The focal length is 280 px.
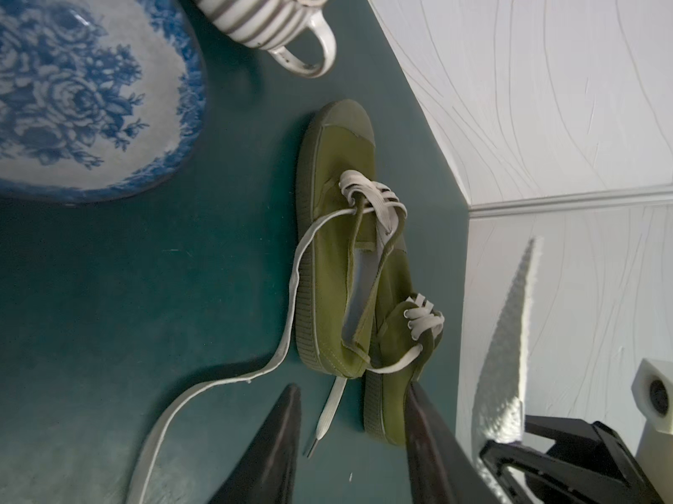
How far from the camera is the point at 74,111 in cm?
14.8

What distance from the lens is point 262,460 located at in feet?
0.22

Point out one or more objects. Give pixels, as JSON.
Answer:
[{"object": "insole", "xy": [506, 341]}]

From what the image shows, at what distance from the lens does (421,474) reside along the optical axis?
7.9 cm

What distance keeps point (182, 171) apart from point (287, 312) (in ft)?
0.44

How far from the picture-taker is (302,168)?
26.4 cm

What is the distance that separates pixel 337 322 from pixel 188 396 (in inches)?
4.55

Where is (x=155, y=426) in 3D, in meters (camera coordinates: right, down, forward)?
(-0.108, 0.098, 0.179)

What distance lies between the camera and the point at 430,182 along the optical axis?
543 mm

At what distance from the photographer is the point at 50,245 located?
146 mm

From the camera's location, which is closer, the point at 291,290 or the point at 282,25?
the point at 282,25

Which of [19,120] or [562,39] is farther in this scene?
[562,39]

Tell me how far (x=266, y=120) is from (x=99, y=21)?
0.369ft

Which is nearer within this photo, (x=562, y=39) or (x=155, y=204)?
(x=155, y=204)

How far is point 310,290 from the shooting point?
0.24m

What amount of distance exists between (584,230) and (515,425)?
703 mm

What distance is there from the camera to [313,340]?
245 mm

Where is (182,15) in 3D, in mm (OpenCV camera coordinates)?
(-78, -113, 145)
